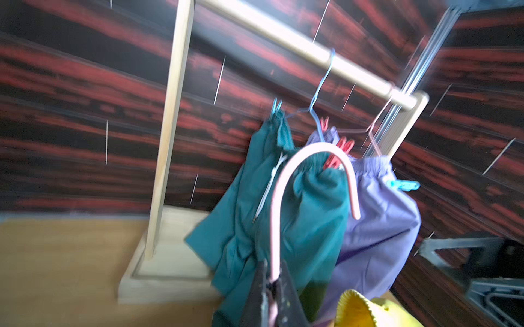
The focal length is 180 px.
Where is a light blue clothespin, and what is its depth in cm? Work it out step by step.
Pixel: (404, 185)
Opposite edges: (388, 184), (419, 187)
Size in pixels = √((419 - 388)² + (187 - 184)²) = 31 px
Real size ≈ 5.9 cm
Depth = focal length × real size / size in pixels = 180 × 5.9 / 31 = 34.3 cm
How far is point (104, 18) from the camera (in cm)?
35.8
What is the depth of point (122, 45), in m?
0.384
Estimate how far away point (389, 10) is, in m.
0.571
